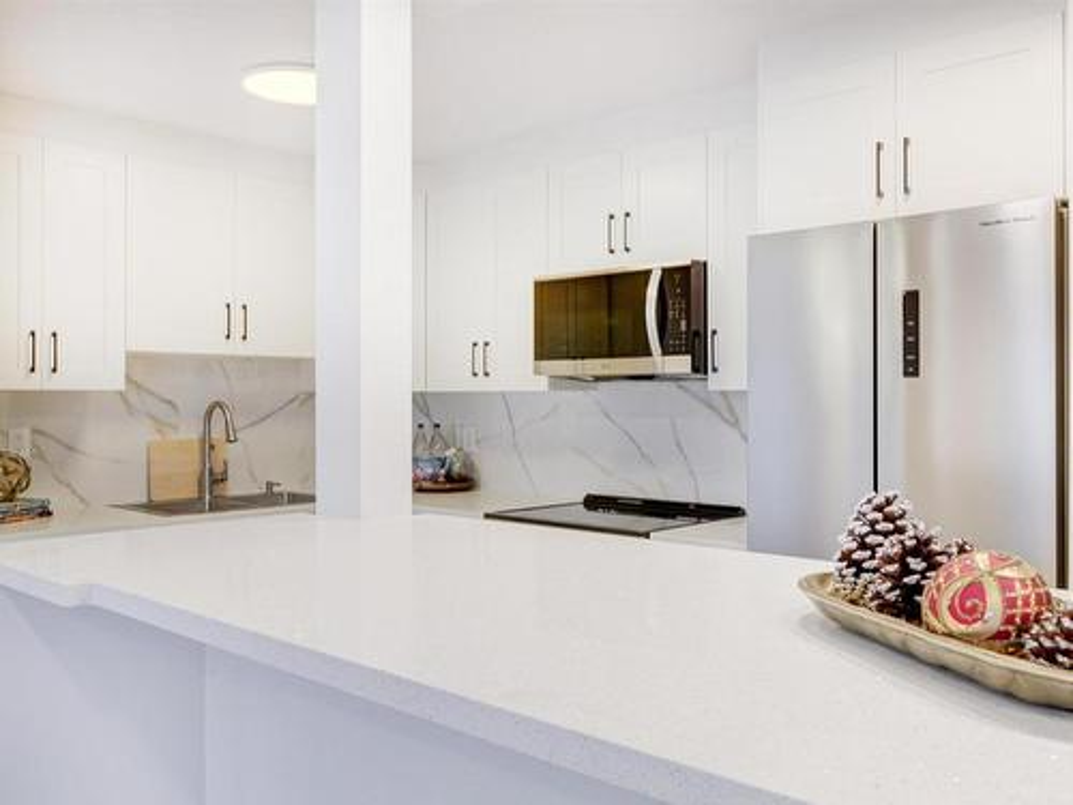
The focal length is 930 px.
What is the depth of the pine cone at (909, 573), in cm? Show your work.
Endpoints: (927, 529), (882, 613)
Actual span ≈ 8.9 cm
Span in the image = √((927 − 882)² + (613 − 529)²) = 95 px
Depth = focal length × actual span ÷ span in the image = 930 × 8.9 ÷ 95 = 87.1 cm
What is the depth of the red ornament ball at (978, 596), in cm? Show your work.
Endpoints: (921, 598), (1052, 597)
Actual span ≈ 10.7 cm
Span in the image = √((1052 − 921)² + (598 − 597)²) = 131 px
Depth = focal length × actual span ÷ span in the image = 930 × 10.7 ÷ 131 = 76.0 cm
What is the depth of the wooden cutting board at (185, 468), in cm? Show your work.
Endpoints: (146, 469), (228, 469)
Actual span ≈ 34.6 cm
Span in the image = 228 − 146 = 82 px
Depth = focal length × actual span ÷ span in the image = 930 × 34.6 ÷ 82 = 392.4 cm
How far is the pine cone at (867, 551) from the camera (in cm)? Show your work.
Endpoints: (907, 501), (839, 591)
Actual span ≈ 10.9 cm
Span in the image = √((907 − 839)² + (591 − 501)²) = 113 px
Depth = focal length × actual span ÷ span in the image = 930 × 10.9 ÷ 113 = 89.7 cm
